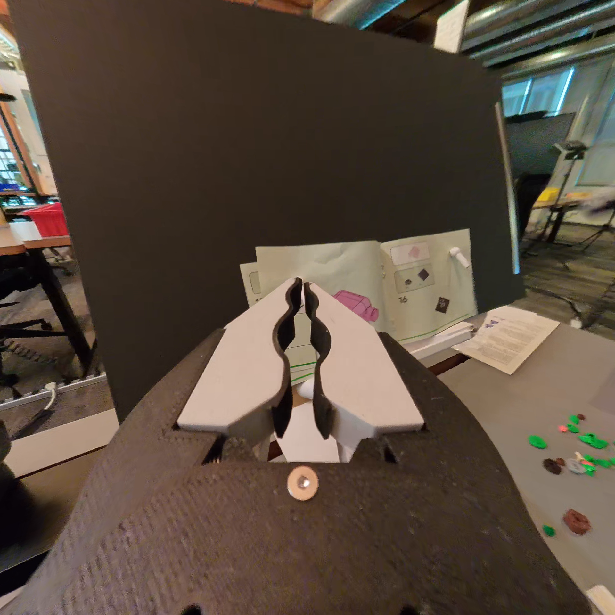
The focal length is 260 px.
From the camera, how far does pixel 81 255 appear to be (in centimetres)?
15.7

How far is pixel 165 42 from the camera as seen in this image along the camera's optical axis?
0.172 metres

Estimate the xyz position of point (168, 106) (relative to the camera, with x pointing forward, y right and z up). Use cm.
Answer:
(17.5, -9.4, 13.6)

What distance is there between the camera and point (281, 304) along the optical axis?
111 mm

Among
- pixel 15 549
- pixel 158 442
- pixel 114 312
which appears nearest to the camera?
pixel 158 442

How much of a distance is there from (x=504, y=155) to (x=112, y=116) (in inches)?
15.67

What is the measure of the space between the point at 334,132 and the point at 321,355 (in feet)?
0.679

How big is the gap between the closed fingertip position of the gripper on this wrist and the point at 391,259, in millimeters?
130

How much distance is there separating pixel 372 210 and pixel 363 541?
9.51 inches

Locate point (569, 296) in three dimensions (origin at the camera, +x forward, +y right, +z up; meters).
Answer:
(2.391, 2.427, 0.099)

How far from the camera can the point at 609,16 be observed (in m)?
3.179

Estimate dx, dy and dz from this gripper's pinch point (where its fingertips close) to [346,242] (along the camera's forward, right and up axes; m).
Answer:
(0.078, 0.035, 0.044)

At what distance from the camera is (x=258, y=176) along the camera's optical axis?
0.199 metres

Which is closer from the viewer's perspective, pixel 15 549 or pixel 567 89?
pixel 15 549

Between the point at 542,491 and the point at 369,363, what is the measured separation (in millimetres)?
340

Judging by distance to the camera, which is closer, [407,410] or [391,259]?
[407,410]

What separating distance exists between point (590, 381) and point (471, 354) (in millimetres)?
167

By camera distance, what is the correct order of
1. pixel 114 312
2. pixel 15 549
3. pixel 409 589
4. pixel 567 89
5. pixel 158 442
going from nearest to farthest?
1. pixel 409 589
2. pixel 158 442
3. pixel 114 312
4. pixel 15 549
5. pixel 567 89

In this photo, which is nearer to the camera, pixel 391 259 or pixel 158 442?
pixel 158 442

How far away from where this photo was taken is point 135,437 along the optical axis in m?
0.062

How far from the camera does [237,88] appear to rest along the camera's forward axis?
191 millimetres

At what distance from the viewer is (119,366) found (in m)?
0.163

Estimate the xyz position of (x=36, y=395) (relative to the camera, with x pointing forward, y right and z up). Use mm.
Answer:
(1286, -1349, -440)

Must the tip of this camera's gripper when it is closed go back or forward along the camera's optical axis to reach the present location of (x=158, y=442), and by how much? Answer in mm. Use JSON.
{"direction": "back", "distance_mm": 92}

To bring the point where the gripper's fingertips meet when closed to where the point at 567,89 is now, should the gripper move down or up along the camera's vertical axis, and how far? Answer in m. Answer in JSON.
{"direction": "up", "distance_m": 3.849}

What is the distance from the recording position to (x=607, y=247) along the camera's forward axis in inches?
144.21

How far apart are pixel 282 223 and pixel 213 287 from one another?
75 millimetres
